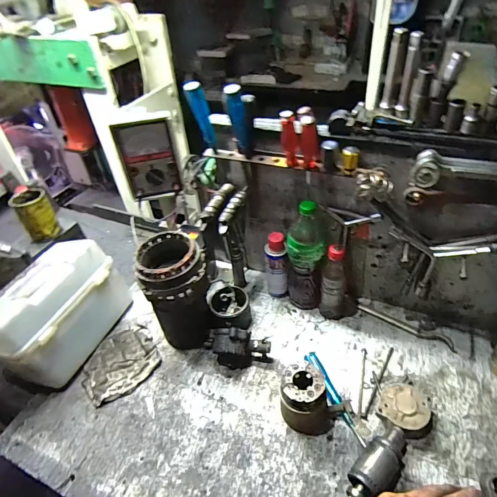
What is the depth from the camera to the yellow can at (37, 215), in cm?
88.9
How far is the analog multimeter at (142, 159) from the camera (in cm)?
74.1
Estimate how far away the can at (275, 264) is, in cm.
80.5
